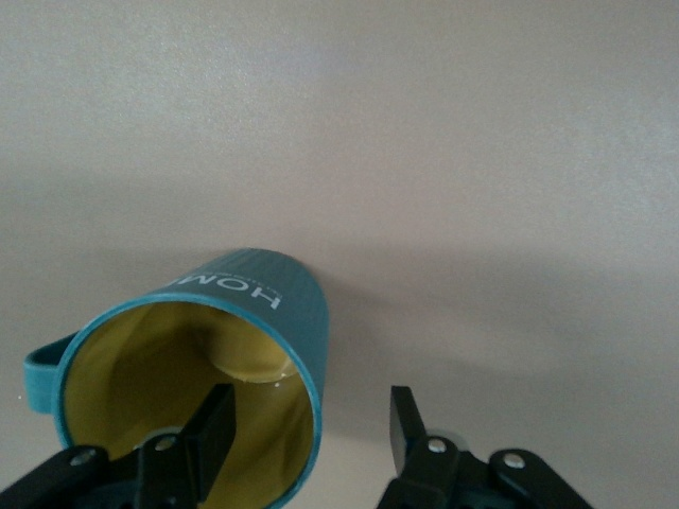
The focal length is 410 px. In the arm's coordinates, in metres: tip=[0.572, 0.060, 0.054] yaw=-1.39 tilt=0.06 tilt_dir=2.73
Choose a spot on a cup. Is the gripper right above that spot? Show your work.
Cup: at (256, 298)
Spot straight below the gripper: (315, 405)
Error right in the picture ~ -0.015 m
Error up in the picture ~ 0.052 m
Picture right, in the arm's axes = (cos(yaw), sin(yaw)) = (cos(-1.39), sin(-1.39)) = (0.180, -0.984)
Picture up, in the arm's axes = (-sin(yaw), cos(yaw)) = (0.984, 0.180)
Move = error right * picture right + error up * picture up = -0.015 * (0.180, -0.984) + 0.052 * (0.984, 0.180) = (0.048, 0.024) m
Target = tip + move = (0.572, 0.060) + (0.048, 0.024) = (0.620, 0.084) m
Length of the move = sqrt(0.048**2 + 0.024**2) = 0.054 m
Lined up (within 0.02 m)? 0.054 >= 0.02, so no
